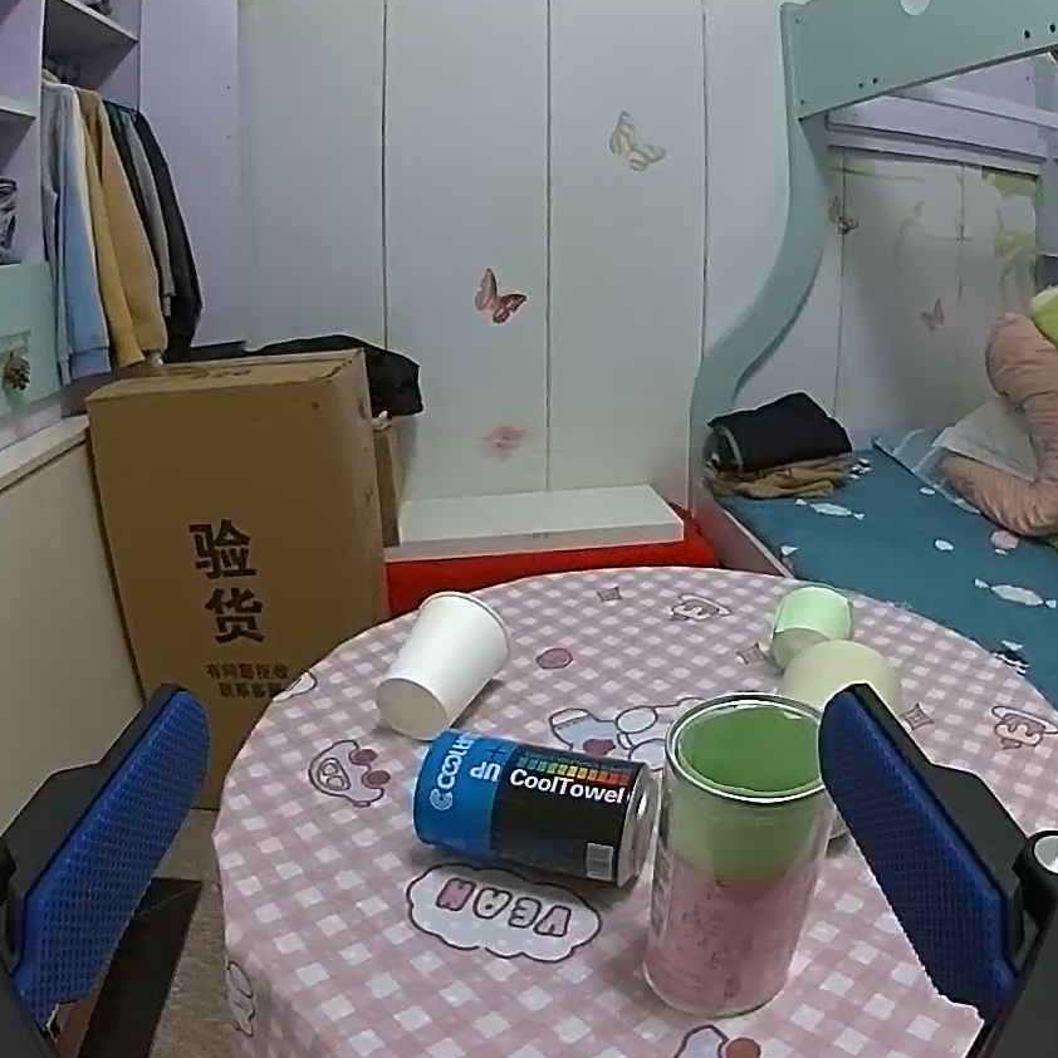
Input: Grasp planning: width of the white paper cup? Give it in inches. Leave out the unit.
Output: 2.3
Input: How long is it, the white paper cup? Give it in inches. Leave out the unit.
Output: 4.2
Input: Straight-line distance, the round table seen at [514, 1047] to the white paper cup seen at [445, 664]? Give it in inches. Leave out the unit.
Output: 10.2
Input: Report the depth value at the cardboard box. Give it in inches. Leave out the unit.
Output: 46.3
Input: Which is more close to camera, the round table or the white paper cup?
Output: round table
